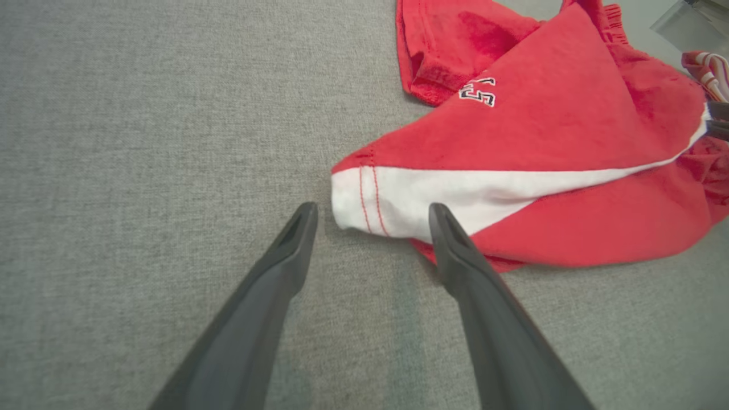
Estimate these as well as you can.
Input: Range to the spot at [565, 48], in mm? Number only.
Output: 181
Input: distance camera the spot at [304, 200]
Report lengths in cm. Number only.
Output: 12.4
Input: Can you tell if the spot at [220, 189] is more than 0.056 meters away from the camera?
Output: yep
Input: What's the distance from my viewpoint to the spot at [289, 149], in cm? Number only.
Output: 13.3
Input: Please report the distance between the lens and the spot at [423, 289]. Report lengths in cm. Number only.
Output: 12.3
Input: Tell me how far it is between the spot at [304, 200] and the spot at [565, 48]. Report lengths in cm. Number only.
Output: 19.8
